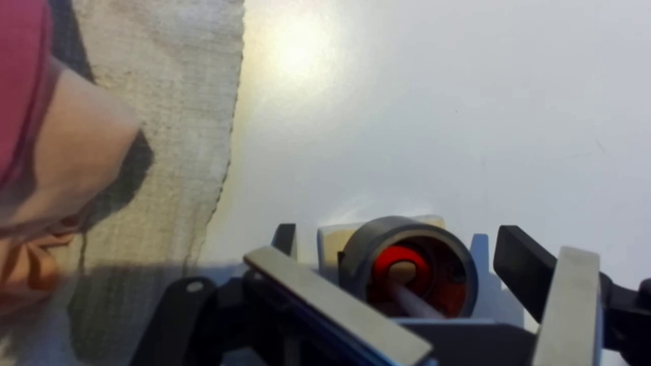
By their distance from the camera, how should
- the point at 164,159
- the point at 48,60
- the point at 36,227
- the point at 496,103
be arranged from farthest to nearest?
the point at 496,103 → the point at 164,159 → the point at 36,227 → the point at 48,60

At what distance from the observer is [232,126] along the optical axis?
15.6 centimetres

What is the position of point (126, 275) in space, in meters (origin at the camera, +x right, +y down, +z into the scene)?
(-0.080, 0.036, 0.149)

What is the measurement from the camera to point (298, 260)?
16.3 centimetres

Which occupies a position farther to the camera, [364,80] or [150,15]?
[364,80]

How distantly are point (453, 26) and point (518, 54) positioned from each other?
3.4cm

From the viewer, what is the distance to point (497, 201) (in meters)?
0.18

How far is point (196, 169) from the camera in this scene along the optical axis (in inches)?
5.99

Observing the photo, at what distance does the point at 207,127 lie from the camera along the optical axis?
0.500 ft

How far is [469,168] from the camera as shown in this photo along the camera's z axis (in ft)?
0.57

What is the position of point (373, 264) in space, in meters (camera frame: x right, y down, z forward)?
(0.017, 0.030, 0.141)

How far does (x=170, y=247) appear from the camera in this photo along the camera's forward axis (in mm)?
152

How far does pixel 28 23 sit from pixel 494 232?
18.6 centimetres

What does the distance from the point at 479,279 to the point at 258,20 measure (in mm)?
154

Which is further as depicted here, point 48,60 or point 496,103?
point 496,103

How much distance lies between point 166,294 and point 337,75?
0.366ft

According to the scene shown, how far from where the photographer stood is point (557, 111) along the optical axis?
17.8 cm

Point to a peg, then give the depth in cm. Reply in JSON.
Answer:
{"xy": [414, 303], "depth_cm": 13.8}
